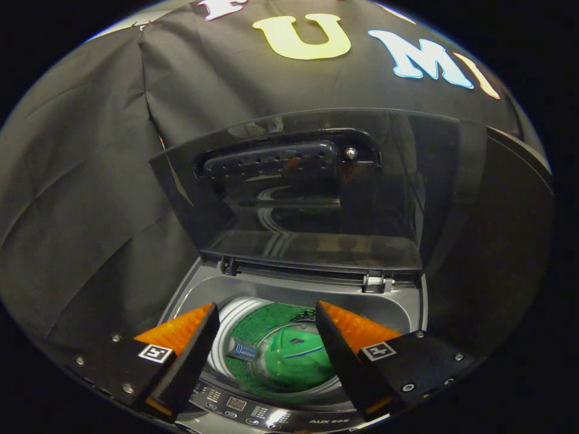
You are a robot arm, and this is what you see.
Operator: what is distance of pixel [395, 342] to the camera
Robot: about 0.068 metres
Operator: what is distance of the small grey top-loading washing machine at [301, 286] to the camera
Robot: about 0.272 metres
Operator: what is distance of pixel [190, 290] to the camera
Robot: about 0.302 metres
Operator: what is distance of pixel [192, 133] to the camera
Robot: about 0.555 metres
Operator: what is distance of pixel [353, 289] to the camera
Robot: about 0.247 metres
